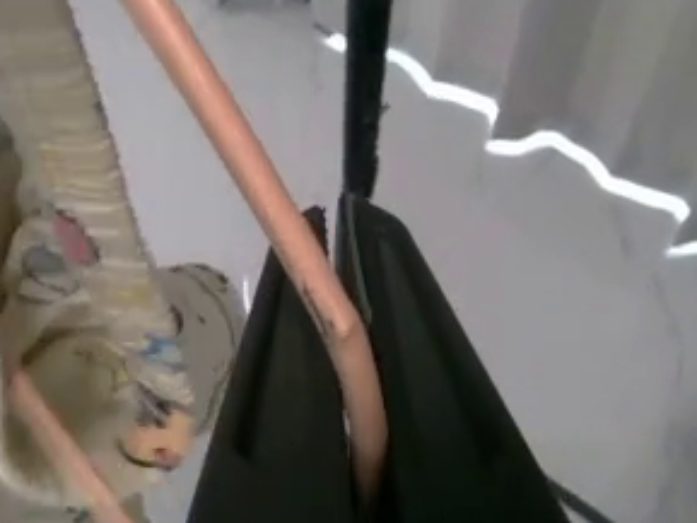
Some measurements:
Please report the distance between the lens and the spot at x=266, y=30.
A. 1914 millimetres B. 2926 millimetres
A. 1914 millimetres
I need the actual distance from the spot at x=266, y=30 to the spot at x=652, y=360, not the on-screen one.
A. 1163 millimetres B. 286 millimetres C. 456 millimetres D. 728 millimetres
A. 1163 millimetres
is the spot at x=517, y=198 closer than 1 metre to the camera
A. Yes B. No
B. No
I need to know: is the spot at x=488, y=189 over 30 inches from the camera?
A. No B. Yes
B. Yes
